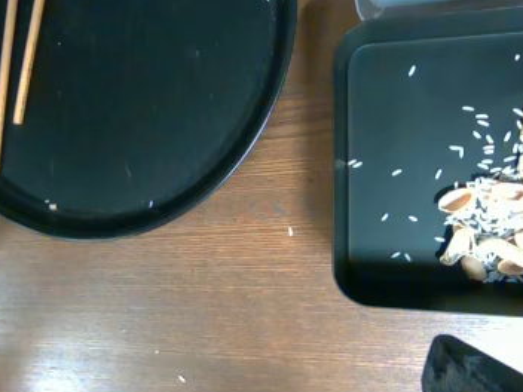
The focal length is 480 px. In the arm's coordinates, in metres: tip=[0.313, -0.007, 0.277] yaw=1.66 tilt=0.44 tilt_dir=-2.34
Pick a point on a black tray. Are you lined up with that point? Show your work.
Black tray: at (168, 27)
Where the gripper would land: (306, 191)
Error right in the image ≈ -0.110 m
Error up in the image ≈ 0.128 m
Image right, in the arm's axes = (cos(yaw), sin(yaw)) = (cos(1.66), sin(1.66)) = (-0.089, 0.996)
Image up, in the arm's axes = (-sin(yaw), cos(yaw)) = (-0.996, -0.089)
Move = error right · image right + error up · image up = -0.110 · (-0.089, 0.996) + 0.128 · (-0.996, -0.089) = (-0.118, -0.121) m
Target = tip + move = (0.313, -0.007) + (-0.118, -0.121) = (0.195, -0.128) m
Distance to move = √((-0.118)² + (-0.121)²) = 0.169 m
Lined up (within 0.02 m)? 0.169 ≥ 0.02, so no
